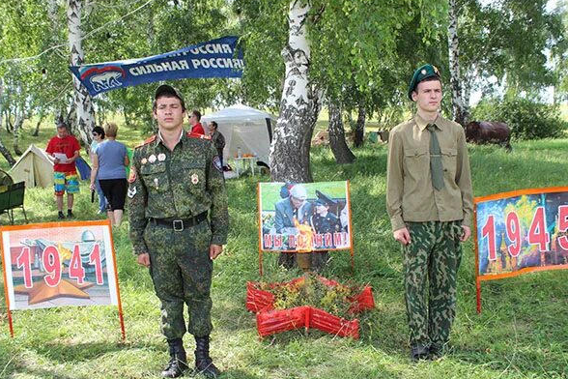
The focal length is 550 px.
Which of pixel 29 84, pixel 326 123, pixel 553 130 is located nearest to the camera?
pixel 29 84

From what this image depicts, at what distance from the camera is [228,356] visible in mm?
4032

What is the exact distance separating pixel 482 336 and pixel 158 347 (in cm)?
248

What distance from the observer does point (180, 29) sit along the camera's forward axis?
15.0 m

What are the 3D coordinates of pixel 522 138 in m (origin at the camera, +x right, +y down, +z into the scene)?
(12.02, -2.56, 27.60)

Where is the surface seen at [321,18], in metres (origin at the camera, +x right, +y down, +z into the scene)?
(0.41, -1.87, 6.00)

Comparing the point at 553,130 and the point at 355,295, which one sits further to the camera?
the point at 553,130

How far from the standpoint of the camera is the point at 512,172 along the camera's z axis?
36.3ft

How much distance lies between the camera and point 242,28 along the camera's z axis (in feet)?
39.3

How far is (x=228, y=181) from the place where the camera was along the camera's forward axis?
1372 centimetres

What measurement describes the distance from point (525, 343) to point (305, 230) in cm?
219

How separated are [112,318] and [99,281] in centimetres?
61

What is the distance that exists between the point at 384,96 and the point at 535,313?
448 inches

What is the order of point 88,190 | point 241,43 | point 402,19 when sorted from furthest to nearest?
point 88,190 > point 241,43 > point 402,19

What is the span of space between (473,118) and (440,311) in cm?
2846

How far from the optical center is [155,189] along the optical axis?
3.51 metres

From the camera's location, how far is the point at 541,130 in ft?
91.1

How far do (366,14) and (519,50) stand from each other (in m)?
16.8

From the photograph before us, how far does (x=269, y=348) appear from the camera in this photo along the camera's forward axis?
4115mm

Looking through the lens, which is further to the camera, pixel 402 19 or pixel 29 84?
pixel 29 84

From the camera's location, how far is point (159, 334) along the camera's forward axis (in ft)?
14.7

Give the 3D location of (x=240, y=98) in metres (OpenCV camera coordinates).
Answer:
(-2.05, -4.26, 25.61)

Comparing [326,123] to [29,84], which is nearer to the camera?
[29,84]
